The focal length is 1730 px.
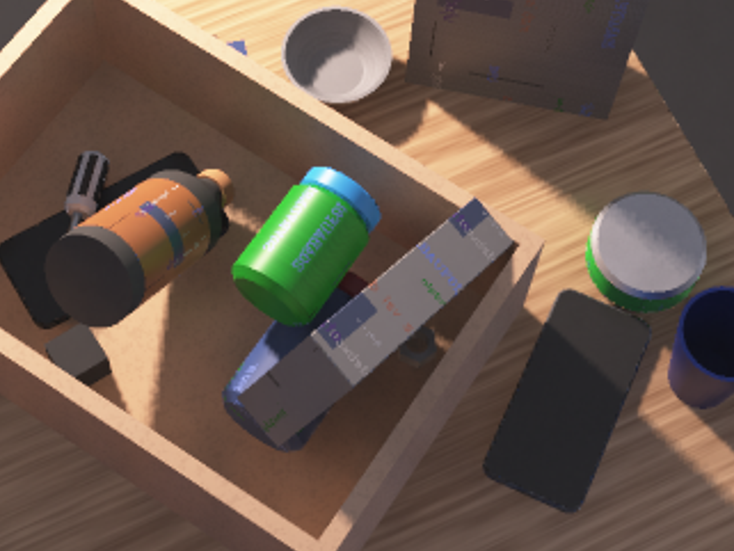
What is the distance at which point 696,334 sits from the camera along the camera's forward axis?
123.0cm

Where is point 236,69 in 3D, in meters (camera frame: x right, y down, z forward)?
(-0.090, -0.141, 1.189)

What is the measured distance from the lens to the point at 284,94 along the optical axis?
1.18m

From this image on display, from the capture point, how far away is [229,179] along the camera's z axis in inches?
49.27

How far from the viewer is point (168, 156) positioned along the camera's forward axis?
128.2cm

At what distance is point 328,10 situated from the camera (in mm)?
1313

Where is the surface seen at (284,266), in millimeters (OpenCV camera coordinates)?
(-53, -6, 1132)

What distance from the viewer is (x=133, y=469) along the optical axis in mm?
1160

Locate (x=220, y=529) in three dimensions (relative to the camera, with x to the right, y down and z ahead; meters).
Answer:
(-0.094, 0.163, 1.149)

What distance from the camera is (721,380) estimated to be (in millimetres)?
1151

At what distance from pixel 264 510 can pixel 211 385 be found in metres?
0.17

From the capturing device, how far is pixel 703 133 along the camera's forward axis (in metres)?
2.19

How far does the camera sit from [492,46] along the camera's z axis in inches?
49.26
